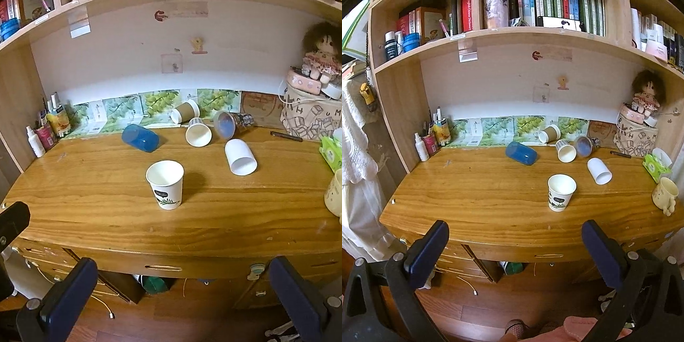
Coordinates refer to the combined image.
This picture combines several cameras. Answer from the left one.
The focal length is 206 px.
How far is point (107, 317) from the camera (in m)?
0.907
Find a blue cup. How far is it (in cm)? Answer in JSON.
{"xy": [141, 138], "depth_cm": 55.0}
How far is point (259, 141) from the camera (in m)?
0.585
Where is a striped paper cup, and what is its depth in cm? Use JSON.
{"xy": [198, 132], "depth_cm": 56.0}
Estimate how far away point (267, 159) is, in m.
0.528
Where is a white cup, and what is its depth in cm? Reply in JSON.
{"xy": [240, 157], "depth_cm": 45.5}
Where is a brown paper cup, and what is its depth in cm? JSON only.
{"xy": [185, 111], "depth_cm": 64.1}
